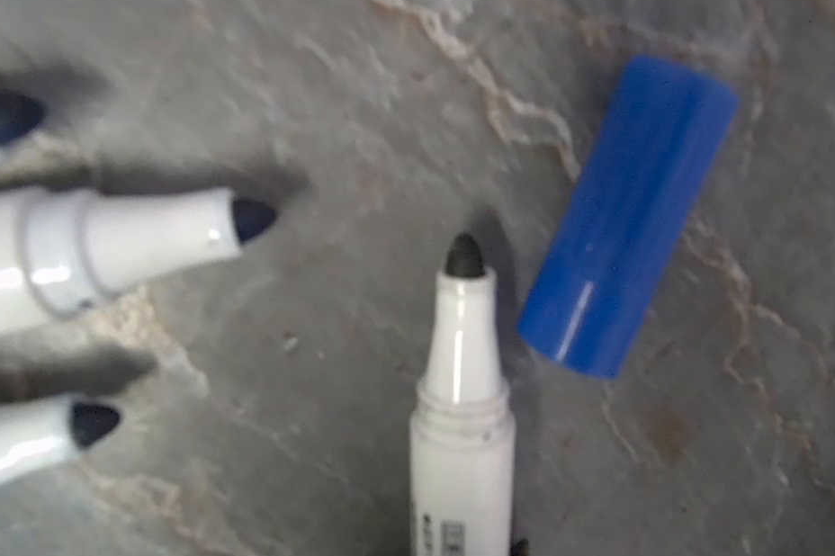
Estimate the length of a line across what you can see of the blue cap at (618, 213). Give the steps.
True size ~ 1.3 cm
Edge pixels: (572, 194), (677, 239)
Size in pixels = sqrt((677 - 572)**2 + (239 - 194)**2) = 114 px
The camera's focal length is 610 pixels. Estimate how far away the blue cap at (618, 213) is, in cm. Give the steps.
Distance from the camera = focal length * true size / size in pixels = 610 * 1.3 / 114 = 7.0 cm
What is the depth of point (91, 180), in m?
0.068
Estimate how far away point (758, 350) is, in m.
0.092
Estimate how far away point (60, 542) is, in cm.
8.2
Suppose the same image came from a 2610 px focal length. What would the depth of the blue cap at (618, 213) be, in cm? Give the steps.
Distance from the camera = focal length * true size / size in pixels = 2610 * 1.3 / 114 = 29.8 cm
